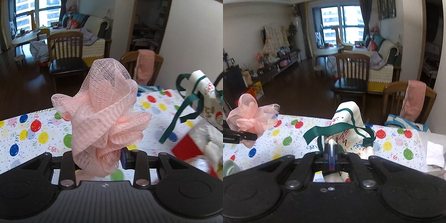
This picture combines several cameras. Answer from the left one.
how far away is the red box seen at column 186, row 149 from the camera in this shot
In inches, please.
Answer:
Maybe 13.6 in.
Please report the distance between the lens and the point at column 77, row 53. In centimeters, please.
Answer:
Approximately 154.0 cm.
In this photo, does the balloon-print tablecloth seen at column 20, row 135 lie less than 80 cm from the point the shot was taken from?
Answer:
yep
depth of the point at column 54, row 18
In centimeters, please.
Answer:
Maybe 322.0 cm.
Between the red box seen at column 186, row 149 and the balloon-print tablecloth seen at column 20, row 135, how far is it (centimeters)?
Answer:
Straight line: 56.1 cm.
